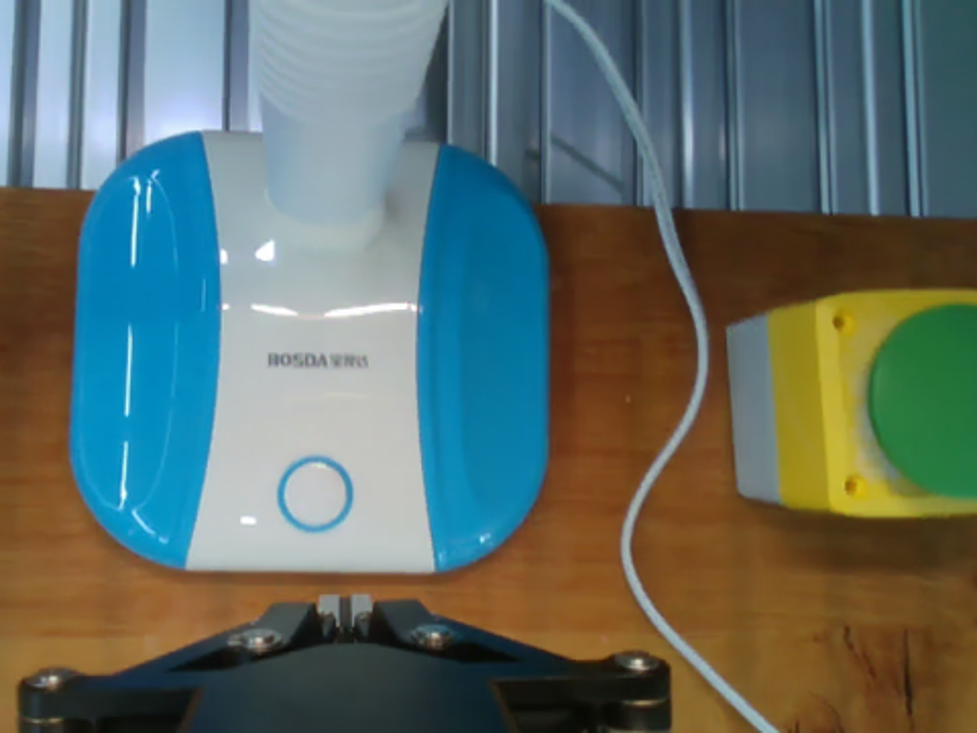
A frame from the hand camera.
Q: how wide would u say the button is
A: Approx. 1.0 inches
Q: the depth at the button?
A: Approx. 12.4 inches
